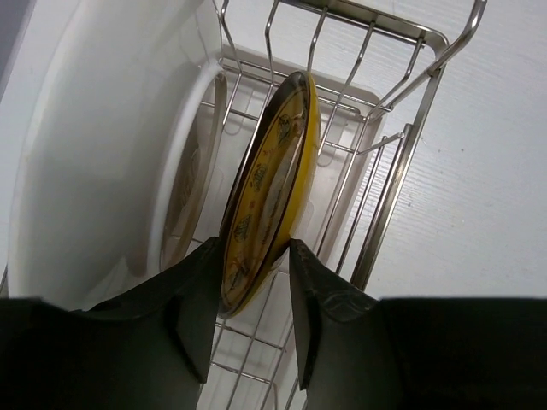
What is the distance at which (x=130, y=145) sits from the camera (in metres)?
0.106

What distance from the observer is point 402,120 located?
0.298 metres

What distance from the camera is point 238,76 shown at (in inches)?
11.39

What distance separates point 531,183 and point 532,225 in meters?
0.038

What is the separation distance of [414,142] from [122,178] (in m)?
0.131

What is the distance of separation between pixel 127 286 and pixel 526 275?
33.2 centimetres

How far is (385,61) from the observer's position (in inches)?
11.68

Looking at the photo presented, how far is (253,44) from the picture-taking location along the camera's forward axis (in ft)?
0.980

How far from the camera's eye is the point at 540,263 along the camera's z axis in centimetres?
29.6

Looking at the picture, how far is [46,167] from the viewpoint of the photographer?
8.2 centimetres

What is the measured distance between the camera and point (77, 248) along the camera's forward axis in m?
0.099

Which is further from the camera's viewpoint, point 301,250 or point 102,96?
point 301,250

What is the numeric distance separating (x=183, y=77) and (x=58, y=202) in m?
0.065

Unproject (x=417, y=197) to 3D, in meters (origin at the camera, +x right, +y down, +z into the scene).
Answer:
(0.135, -0.009, 0.300)

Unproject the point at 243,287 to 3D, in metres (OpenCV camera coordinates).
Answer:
(-0.012, 0.040, 0.169)

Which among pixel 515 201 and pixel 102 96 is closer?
pixel 102 96

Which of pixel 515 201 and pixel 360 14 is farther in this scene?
pixel 515 201
